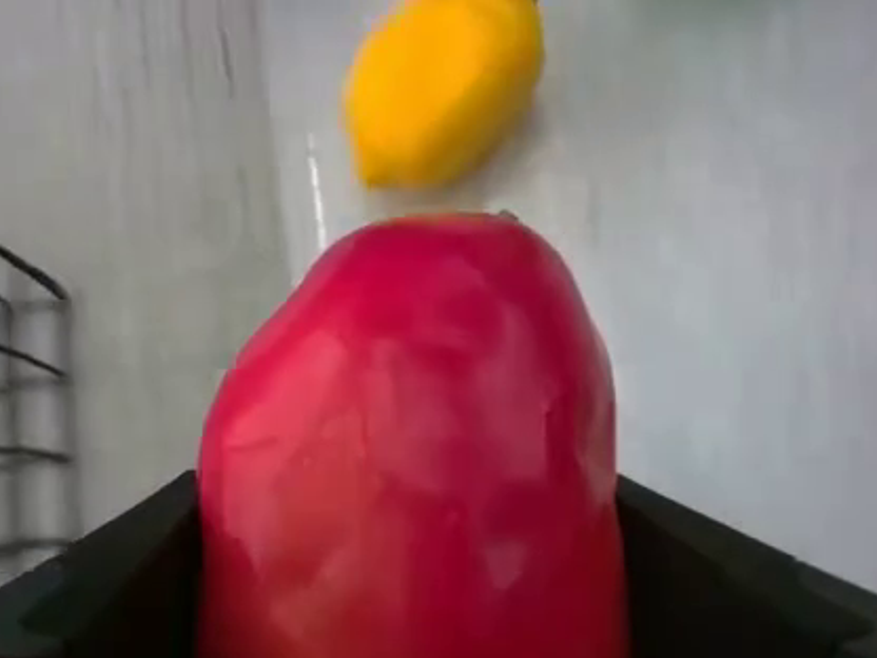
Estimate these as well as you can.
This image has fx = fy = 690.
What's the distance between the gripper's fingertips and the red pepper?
approx 31 mm
